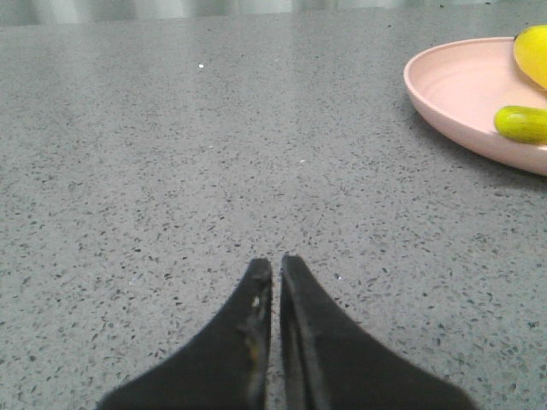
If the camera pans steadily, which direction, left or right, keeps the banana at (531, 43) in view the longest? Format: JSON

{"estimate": "right"}

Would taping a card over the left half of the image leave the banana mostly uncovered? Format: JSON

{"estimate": "yes"}

